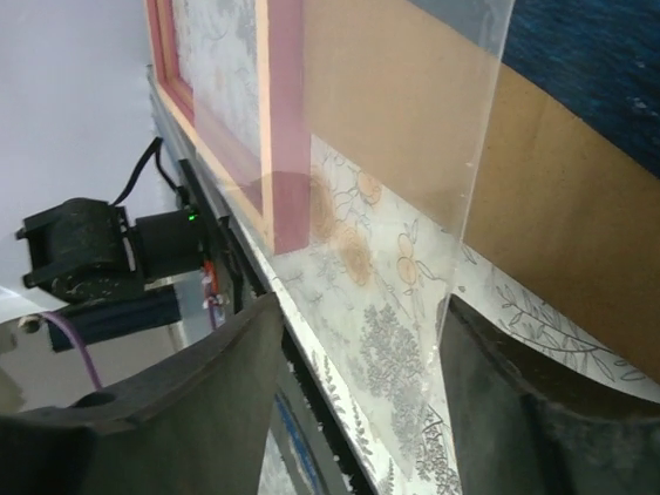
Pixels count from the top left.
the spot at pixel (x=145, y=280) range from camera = 47.8 centimeters
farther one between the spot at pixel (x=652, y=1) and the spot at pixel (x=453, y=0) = The spot at pixel (x=453, y=0)
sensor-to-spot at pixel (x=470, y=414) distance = 9.6 centimeters
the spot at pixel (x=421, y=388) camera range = 20.1 centimeters
